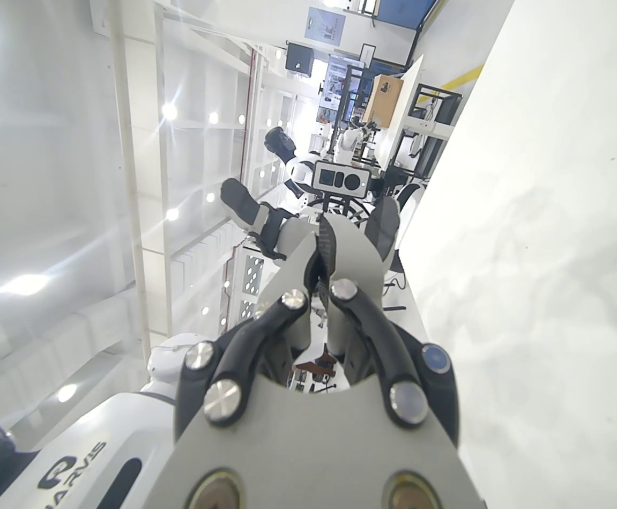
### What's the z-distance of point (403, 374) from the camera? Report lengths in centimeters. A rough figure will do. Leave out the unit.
6

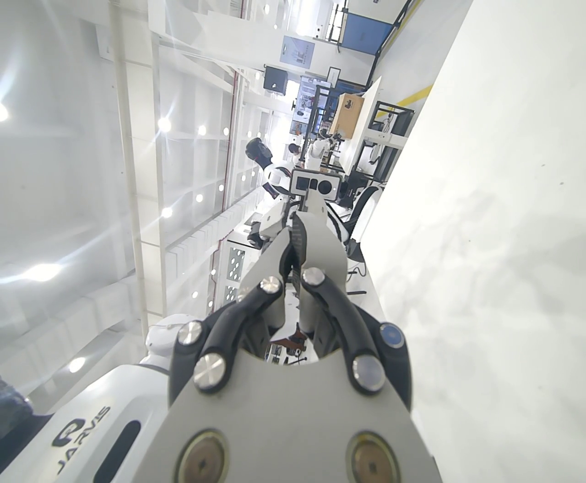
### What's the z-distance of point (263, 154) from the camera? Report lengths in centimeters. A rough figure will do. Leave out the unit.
172

